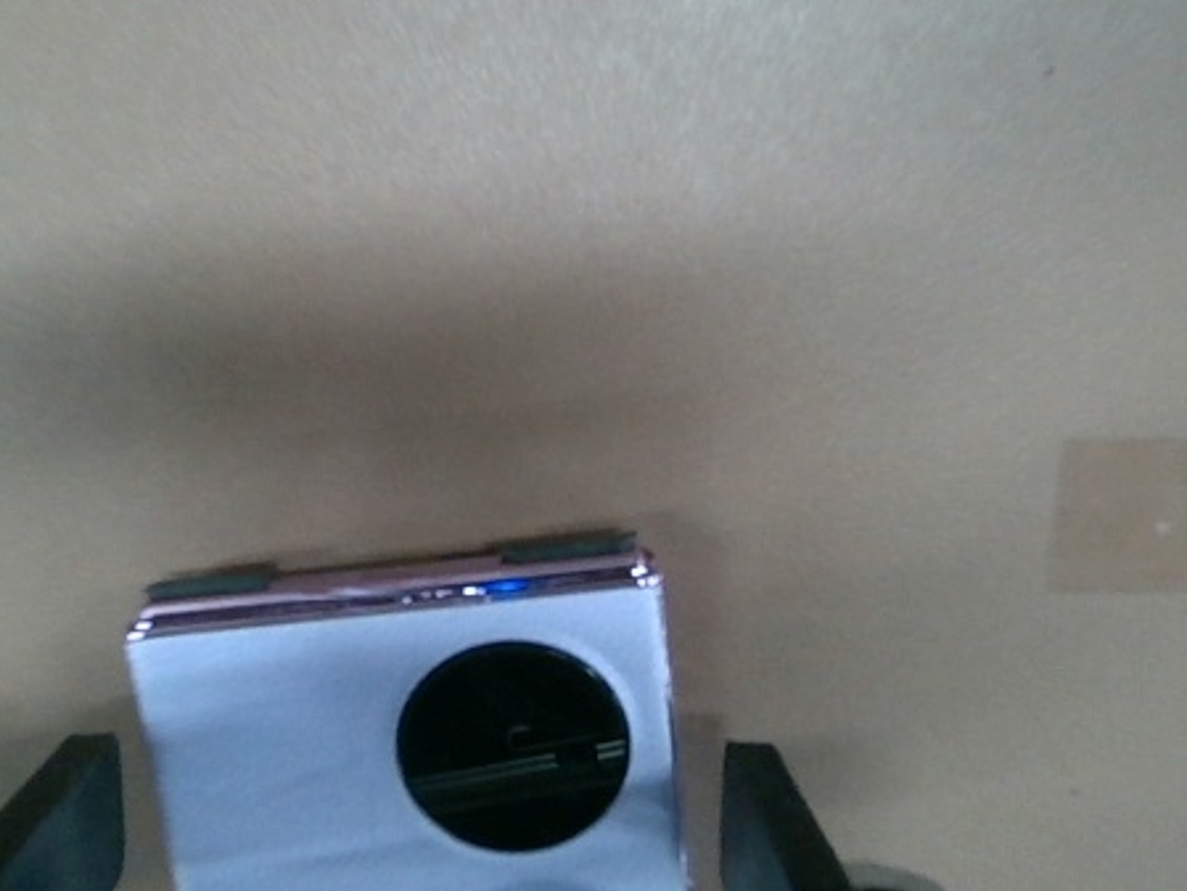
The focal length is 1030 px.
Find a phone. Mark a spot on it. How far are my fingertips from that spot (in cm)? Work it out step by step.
Where the fingertips would meet: at (431, 760), depth ≈ 16.4 cm
Phone: at (419, 786), depth ≈ 14.2 cm
Ahead = object depth - fingertip depth = 14.2 - 16.4 = -2.2 cm
Right of the fingertips ≈ 0.0 cm
Down from the fingertips ≈ -0.4 cm
Straight-line distance = √(ahead² + right² + down²) = √((-2.2)² + 0.0² + (-0.4)²) = 2.2 cm
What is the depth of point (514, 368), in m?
0.15
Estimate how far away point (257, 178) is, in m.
0.14
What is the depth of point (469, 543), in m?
0.15
